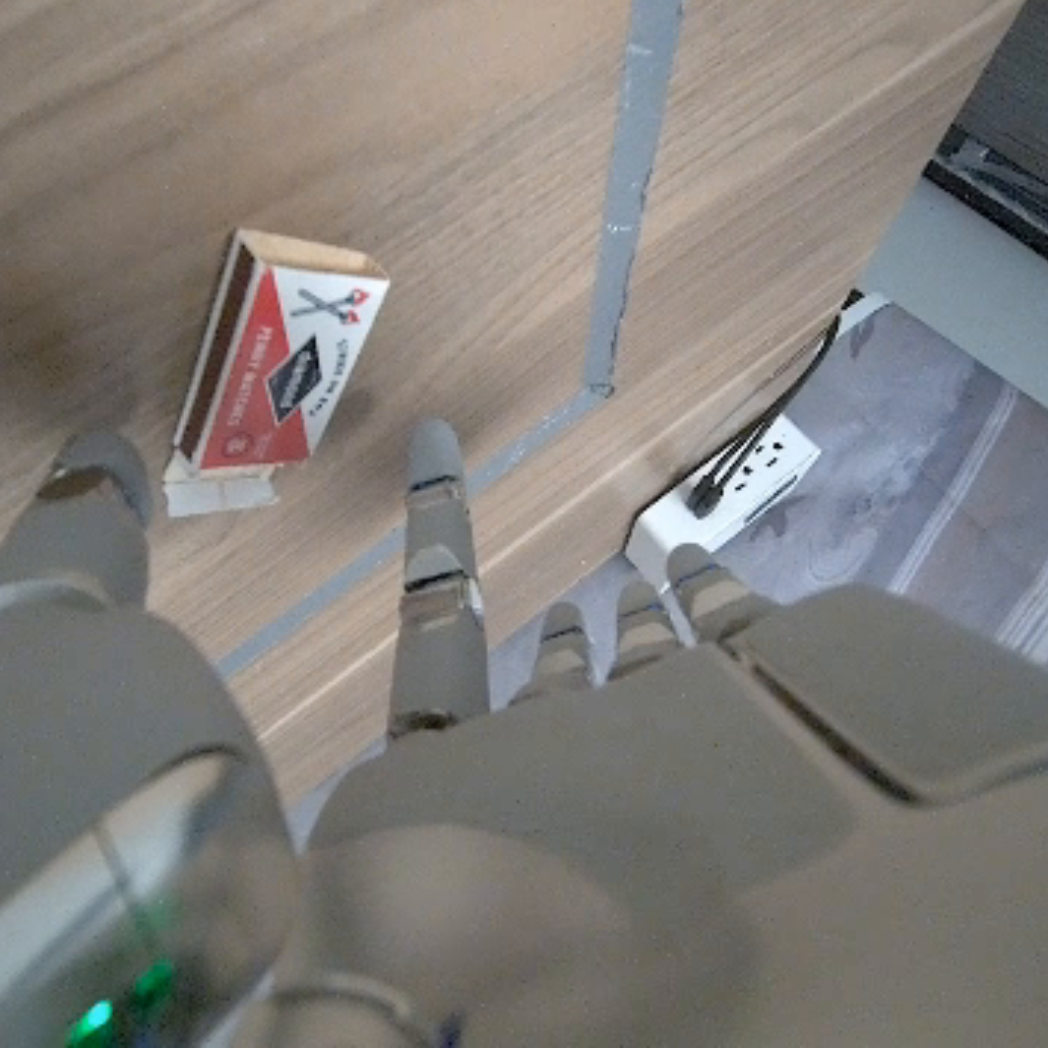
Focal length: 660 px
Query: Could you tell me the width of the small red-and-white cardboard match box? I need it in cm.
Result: 3.6
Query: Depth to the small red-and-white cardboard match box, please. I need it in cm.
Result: 14.3
